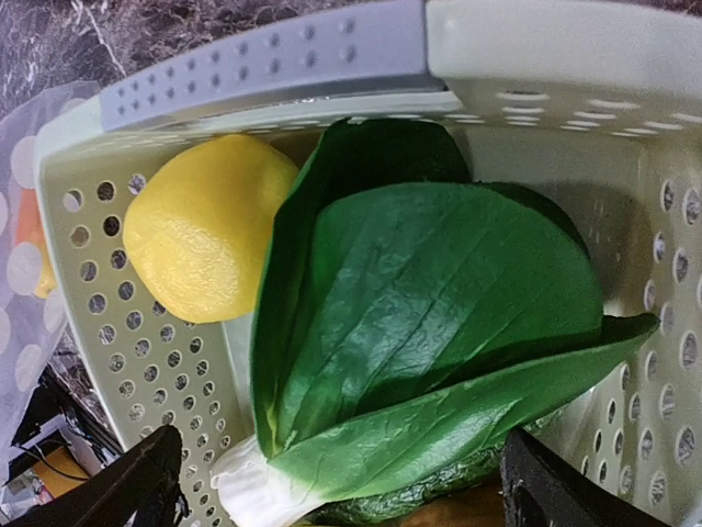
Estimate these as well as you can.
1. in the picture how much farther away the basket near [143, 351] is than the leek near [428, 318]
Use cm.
7.3 cm
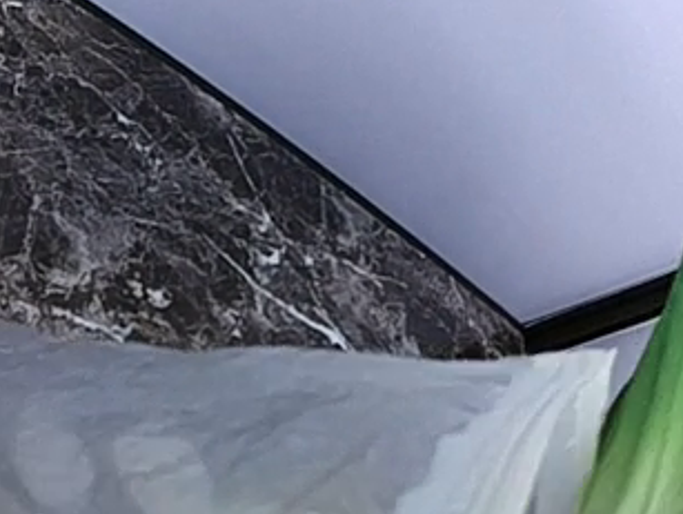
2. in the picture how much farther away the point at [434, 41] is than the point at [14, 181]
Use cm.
17.1 cm
